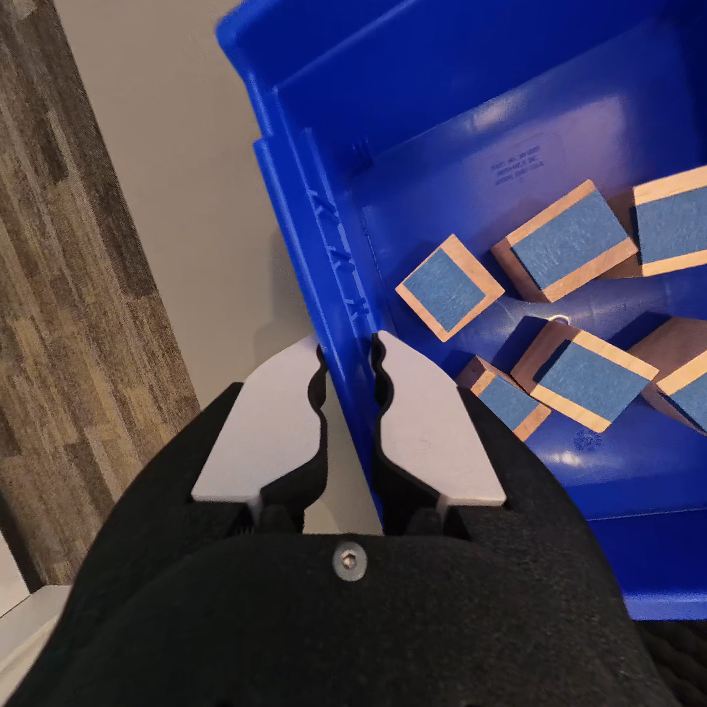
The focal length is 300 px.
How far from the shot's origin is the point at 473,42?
0.413 ft

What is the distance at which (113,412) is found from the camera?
129.1 cm

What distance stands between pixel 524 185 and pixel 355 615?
206 millimetres

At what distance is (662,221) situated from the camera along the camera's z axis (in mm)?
126

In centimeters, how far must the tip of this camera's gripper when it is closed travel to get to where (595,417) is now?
12.6

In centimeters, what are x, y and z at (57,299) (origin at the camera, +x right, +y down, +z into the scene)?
(-124.3, -22.6, 124.5)

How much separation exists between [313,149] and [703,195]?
16.7cm

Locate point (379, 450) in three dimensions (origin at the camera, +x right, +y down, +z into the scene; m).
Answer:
(0.006, 0.024, 0.072)

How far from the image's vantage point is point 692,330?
14.5 cm

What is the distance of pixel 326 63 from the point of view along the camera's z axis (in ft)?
0.377

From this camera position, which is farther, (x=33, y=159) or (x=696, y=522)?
(x=33, y=159)

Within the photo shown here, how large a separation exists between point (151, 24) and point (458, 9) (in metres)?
0.218

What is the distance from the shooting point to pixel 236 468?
68 mm

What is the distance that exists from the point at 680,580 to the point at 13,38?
6.763 feet

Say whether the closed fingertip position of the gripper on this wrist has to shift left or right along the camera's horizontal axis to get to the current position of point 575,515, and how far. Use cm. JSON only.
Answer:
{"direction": "right", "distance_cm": 4.6}

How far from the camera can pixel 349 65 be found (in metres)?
0.119

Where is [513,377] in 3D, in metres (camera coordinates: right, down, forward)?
(0.096, 0.014, 0.177)

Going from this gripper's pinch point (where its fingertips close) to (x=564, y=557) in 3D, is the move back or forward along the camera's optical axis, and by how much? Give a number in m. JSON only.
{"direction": "back", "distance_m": 0.090}

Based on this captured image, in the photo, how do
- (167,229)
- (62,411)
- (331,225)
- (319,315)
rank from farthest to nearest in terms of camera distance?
(62,411)
(167,229)
(331,225)
(319,315)

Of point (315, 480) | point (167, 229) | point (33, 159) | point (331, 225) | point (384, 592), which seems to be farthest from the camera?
point (33, 159)

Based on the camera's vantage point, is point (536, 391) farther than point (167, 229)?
No

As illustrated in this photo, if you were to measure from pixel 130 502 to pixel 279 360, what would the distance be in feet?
0.184

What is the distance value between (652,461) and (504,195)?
0.181 m

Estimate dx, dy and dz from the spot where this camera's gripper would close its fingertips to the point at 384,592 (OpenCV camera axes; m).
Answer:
(0.006, 0.045, -0.098)

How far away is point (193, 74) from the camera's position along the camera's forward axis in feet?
0.656

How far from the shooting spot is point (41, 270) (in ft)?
4.054

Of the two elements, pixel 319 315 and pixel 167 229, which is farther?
pixel 167 229
